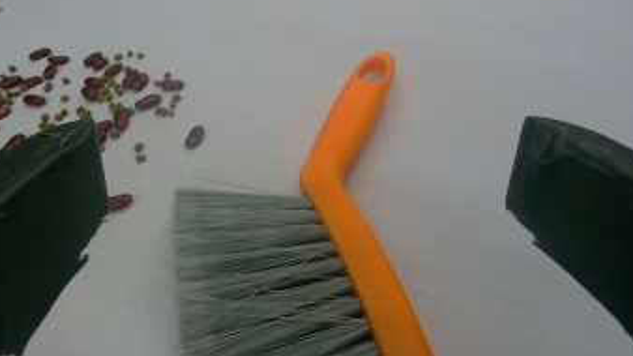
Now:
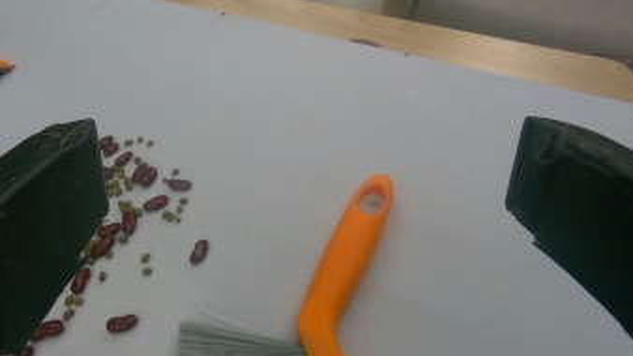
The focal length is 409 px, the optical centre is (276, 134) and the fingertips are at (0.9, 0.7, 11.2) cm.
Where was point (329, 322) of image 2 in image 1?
[334, 172]
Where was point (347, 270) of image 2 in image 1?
[351, 128]
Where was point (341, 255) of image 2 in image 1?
[344, 116]
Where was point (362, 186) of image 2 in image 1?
[362, 62]
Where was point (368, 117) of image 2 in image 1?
[363, 14]
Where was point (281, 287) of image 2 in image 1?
[283, 158]
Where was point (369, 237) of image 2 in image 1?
[373, 101]
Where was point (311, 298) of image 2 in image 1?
[314, 154]
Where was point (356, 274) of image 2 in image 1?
[362, 134]
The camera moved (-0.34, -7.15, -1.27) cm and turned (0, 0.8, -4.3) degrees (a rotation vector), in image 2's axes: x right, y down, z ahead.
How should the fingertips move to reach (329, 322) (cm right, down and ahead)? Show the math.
Same point in image 1: (334, 172)
Lens distortion: small
With the camera's turn undone = (334, 172) rotated by (0, -0.8, 4.3) degrees = (325, 176)
Shift in y = 176 - 322 = -146 px
Pixels from centre = 176 - 134 = 42 px
Depth = (focal length × move down - pixels from centre × move ahead) / shift = (409 × (-7.15) - 42 × (-1.27)) / (-146) = (-2924.35 - (-53.34)) / (-146) = -2871.01 / (-146) = 19.7 cm
Right of the camera = (x - centre x) × depth / focal length = (329 - 276) × 19.7 / 409 = 2.6 cm
Down from the camera = (y - centre y) × depth / focal length = (322 - 134) × 19.7 / 409 = 9.1 cm
Offset = (right, down, depth) - fingertips = (2.6, 9.1, 19.7) - (0.9, 0.7, 11.2) = (1.7, 8.4, 8.5) cm
Between the fingers? no
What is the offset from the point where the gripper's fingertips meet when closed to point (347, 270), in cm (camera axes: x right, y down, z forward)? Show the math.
Same point in image 1: (351, 128)
Lens distortion: small
With the camera's turn undone = (351, 128) rotated by (0, -0.8, 4.3) degrees = (345, 133)
Shift in y = 133 - 270 = -137 px
Pixels from centre = 133 - 134 = -1 px
Depth = (focal length × move down - pixels from centre × move ahead) / shift = (409 × (-7.15) - (-1) × (-1.27)) / (-137) = (-2924.35 - 1.27) / (-137) = -2925.62 / (-137) = 21.4 cm
Right of the camera = (x - centre x) × depth / focal length = (347 - 276) × 21.4 / 409 = 3.7 cm
Down from the camera = (y - centre y) × depth / focal length = (270 - 134) × 21.4 / 409 = 7.1 cm
Offset = (right, down, depth) - fingertips = (3.7, 7.1, 21.4) - (0.9, 0.7, 11.2) = (2.8, 6.4, 10.2) cm
Between the fingers? no
